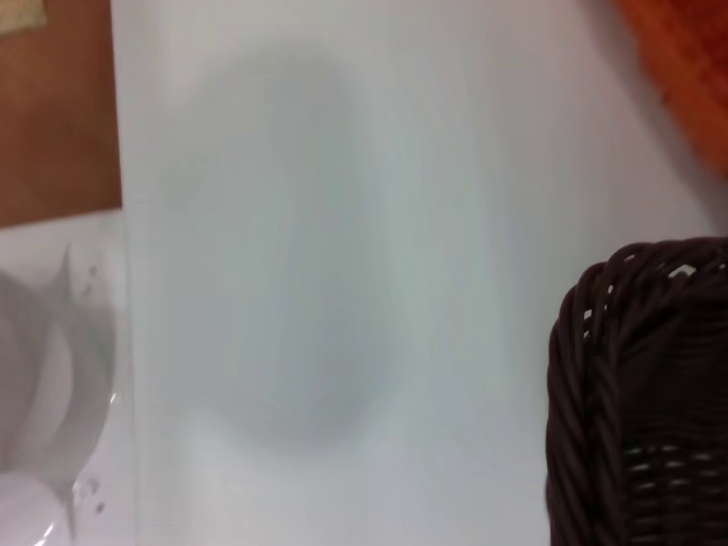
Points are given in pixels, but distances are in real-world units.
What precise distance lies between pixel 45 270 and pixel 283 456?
0.653 metres

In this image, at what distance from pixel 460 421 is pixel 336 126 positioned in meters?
0.140

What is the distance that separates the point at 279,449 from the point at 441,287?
94mm

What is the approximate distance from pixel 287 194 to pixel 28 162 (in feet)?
3.314

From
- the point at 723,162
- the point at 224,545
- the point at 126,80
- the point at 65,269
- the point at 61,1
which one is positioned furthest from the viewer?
the point at 61,1

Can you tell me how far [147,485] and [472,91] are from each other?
0.709 ft

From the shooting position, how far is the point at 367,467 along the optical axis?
30.8cm

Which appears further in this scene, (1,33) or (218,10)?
(1,33)

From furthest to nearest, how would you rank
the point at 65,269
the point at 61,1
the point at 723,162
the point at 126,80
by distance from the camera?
the point at 61,1, the point at 65,269, the point at 126,80, the point at 723,162

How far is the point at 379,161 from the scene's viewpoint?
13.32 inches

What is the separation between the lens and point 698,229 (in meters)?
0.316

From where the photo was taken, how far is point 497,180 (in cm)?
33.0

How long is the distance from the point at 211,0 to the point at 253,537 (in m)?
0.240

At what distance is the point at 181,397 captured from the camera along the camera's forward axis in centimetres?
32.3

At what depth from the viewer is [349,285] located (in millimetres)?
327

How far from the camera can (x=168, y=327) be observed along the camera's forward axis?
13.05 inches

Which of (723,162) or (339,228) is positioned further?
(339,228)

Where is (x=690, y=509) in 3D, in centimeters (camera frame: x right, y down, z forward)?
(11.8, 8.6, 27.8)

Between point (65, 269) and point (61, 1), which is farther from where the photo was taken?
point (61, 1)

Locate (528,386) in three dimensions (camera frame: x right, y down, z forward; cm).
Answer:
(6.6, 4.6, 30.9)

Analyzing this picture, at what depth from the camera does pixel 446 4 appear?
351 mm

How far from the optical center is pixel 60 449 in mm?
763

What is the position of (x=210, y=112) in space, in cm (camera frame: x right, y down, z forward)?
(-6.9, -7.3, 35.3)
